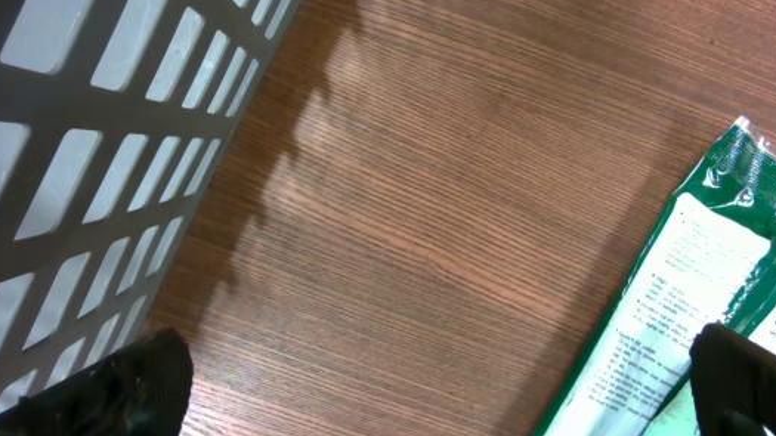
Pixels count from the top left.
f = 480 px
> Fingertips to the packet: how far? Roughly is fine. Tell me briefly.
The fingertips are 22 cm from the packet.
